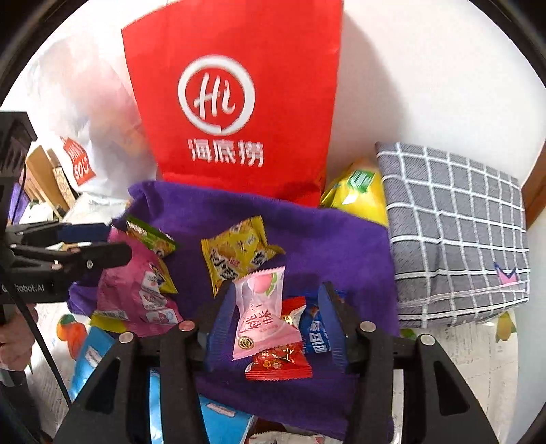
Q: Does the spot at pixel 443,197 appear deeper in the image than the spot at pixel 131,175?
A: no
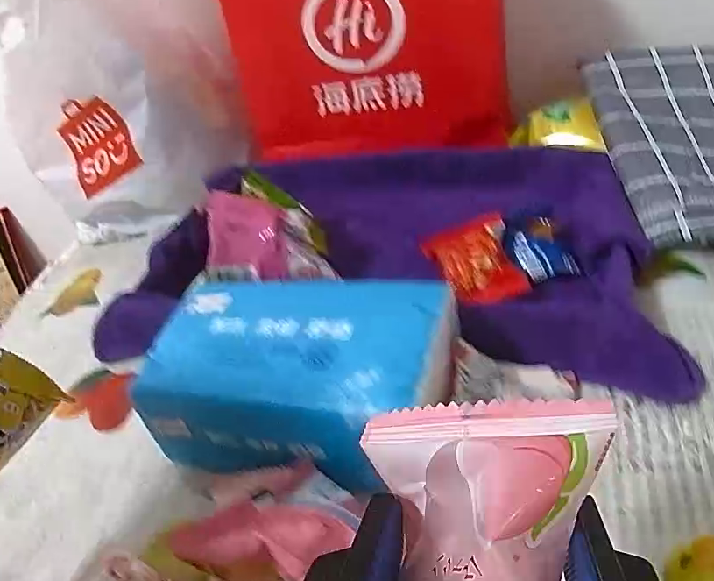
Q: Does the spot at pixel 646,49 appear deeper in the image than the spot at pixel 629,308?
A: yes
